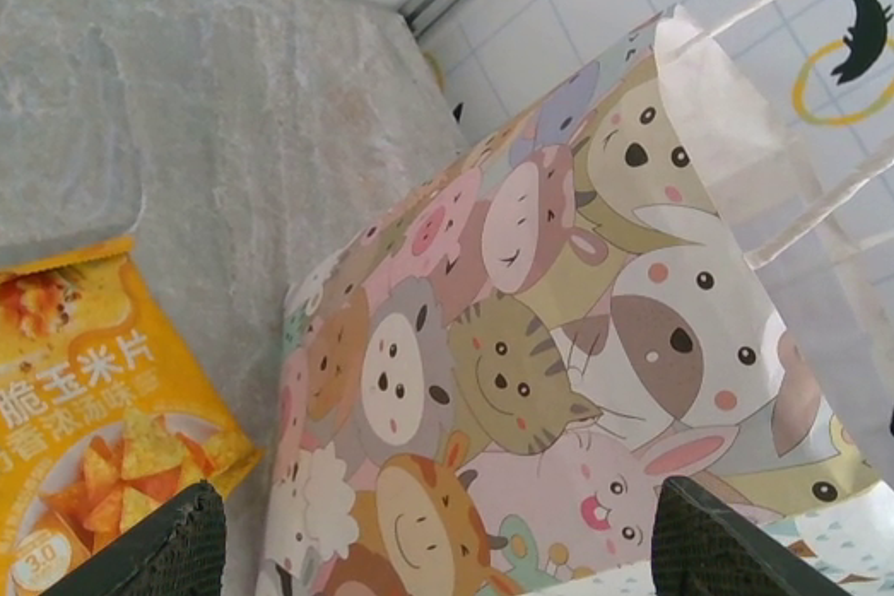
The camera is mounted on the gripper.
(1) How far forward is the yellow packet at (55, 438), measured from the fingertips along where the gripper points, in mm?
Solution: 136
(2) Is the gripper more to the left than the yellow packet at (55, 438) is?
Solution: no
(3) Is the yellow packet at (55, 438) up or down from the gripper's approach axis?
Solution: down
